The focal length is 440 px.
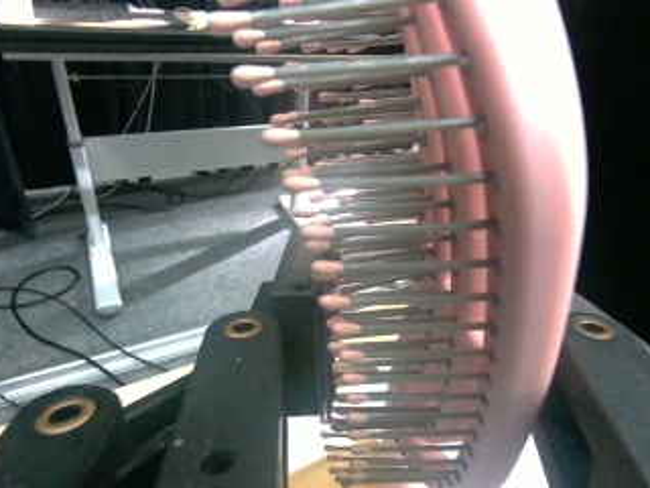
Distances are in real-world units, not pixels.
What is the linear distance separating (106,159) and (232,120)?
1.780 ft

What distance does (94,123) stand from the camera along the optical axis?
1642 mm

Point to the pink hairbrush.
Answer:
(490, 255)

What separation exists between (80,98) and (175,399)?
5.947ft

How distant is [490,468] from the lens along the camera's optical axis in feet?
0.248

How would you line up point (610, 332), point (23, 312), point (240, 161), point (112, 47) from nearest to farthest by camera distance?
1. point (610, 332)
2. point (112, 47)
3. point (23, 312)
4. point (240, 161)

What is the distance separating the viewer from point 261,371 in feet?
0.214

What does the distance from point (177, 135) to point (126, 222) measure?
0.454 metres

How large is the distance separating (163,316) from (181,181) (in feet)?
2.908

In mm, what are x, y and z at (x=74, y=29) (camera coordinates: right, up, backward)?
(-420, 361, -764)

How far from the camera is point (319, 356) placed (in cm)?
8.2

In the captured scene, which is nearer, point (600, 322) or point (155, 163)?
point (600, 322)

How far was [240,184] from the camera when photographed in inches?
82.11

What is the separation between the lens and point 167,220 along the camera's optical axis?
1775 millimetres

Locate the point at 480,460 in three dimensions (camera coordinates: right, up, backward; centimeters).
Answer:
(2.7, -3.8, -7.6)

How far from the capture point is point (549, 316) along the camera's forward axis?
5.8 cm

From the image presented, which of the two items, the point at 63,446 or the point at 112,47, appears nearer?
the point at 63,446

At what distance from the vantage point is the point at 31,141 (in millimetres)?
1713
